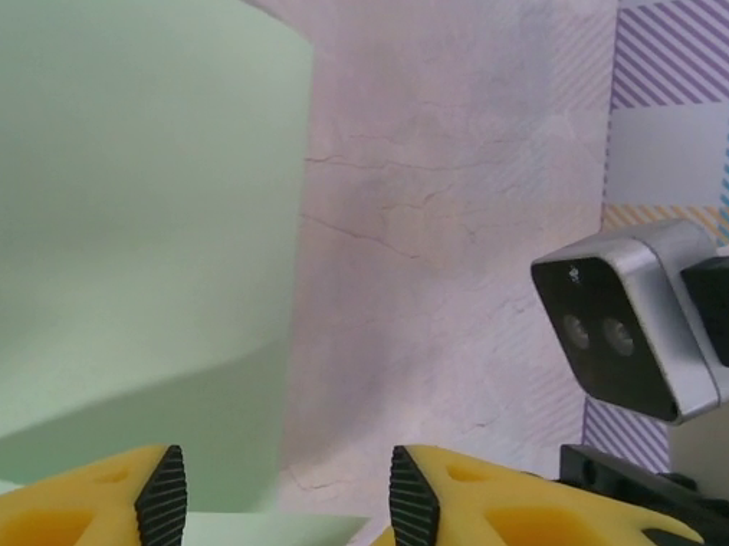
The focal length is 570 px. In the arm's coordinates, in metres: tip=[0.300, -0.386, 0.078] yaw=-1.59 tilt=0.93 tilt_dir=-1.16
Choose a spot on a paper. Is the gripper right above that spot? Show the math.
Paper: pixel (135, 147)
Where the gripper would land: (93, 398)
Gap right in the picture ≈ 0.013 m
Gap up in the picture ≈ 0.057 m
Picture right, in the arm's axes = (cos(yaw), sin(yaw)) = (cos(-1.59), sin(-1.59)) = (-0.019, -1.000)
Picture up, in the arm's axes = (-sin(yaw), cos(yaw)) = (1.000, -0.019)
Move = gap right × picture right + gap up × picture up = 0.013 × (-0.019, -1.000) + 0.057 × (1.000, -0.019) = (0.057, -0.014) m
Target = tip + move = (0.300, -0.386) + (0.057, -0.014) = (0.357, -0.400) m
Length of the move = √(0.057² + (-0.014)²) = 0.059 m
Lined up (within 0.02 m)? 0.059 ≥ 0.02, so no
